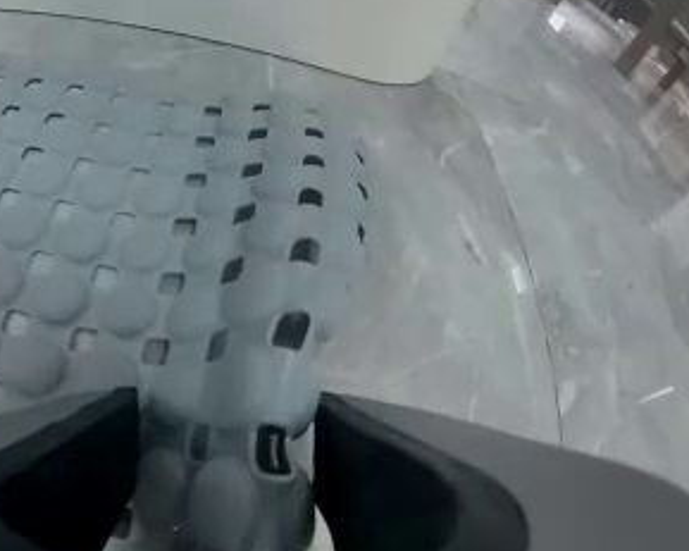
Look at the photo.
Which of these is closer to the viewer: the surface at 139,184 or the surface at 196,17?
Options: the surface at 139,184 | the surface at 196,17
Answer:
the surface at 139,184
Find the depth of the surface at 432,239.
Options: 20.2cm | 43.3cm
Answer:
20.2cm
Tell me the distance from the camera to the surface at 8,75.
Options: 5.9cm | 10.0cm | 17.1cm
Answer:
10.0cm
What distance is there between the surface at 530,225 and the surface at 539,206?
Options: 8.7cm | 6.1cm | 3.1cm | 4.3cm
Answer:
3.1cm
